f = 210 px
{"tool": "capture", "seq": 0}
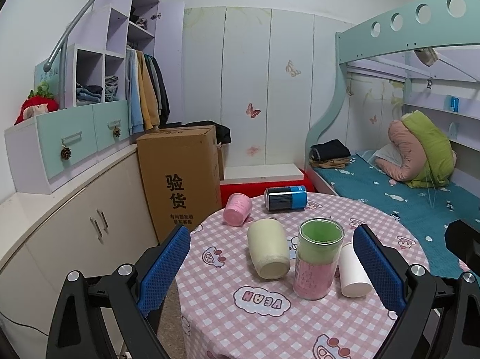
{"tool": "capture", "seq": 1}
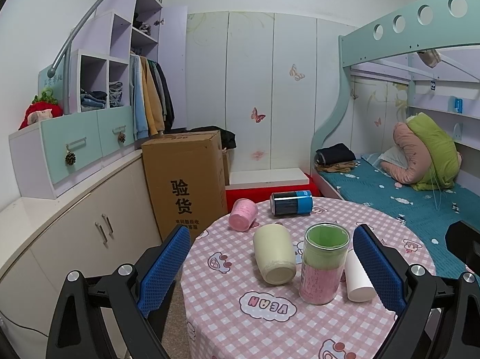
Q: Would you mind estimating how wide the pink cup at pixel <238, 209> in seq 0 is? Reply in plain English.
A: Close to 6.3 centimetres.
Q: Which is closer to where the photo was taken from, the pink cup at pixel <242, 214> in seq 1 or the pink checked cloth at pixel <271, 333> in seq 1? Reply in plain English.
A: the pink checked cloth
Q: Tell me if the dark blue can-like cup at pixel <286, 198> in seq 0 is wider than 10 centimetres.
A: No
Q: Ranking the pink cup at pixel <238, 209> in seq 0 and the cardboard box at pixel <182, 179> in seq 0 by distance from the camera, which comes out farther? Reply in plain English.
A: The farther one is the cardboard box.
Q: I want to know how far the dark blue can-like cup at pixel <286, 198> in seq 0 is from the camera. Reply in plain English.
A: The depth is 56.7 centimetres.
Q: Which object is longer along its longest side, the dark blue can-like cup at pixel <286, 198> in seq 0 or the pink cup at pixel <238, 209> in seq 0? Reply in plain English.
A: The dark blue can-like cup is bigger.
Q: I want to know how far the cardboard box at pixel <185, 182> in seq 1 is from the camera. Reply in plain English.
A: Its depth is about 112.7 centimetres.
